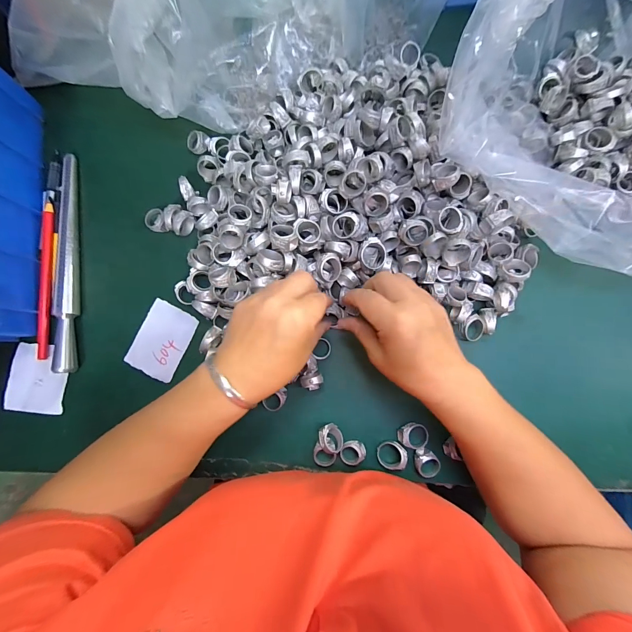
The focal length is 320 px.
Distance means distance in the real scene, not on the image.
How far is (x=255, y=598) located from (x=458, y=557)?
0.415 feet

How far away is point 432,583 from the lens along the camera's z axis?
0.616 feet

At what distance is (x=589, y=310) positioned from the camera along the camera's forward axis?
1.144 ft

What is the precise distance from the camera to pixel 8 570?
0.18 metres

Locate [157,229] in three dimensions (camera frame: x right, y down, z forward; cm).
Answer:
(-17.3, -9.4, 34.8)

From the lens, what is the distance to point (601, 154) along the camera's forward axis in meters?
0.33

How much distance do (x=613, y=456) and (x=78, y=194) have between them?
644 mm

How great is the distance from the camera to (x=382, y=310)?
0.26 meters

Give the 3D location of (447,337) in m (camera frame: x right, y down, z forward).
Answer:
(0.110, 0.018, 0.266)

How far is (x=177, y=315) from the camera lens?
349 mm

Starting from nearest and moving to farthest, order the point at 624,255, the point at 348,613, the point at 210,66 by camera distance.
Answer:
the point at 348,613
the point at 624,255
the point at 210,66

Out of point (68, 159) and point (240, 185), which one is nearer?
point (240, 185)

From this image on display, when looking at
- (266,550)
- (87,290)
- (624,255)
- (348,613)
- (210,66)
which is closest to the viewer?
(348,613)

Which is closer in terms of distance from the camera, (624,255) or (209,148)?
(624,255)

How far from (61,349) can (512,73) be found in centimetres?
54.3

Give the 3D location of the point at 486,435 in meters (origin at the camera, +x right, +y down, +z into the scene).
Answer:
(0.136, 0.095, 0.252)

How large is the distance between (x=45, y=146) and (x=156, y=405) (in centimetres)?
33.2

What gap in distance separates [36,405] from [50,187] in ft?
0.78

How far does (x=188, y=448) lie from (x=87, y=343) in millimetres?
195

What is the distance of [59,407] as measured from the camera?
34.2 cm

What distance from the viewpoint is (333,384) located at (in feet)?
1.10

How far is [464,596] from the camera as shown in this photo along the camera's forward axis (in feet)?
0.59

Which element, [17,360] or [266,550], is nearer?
[266,550]
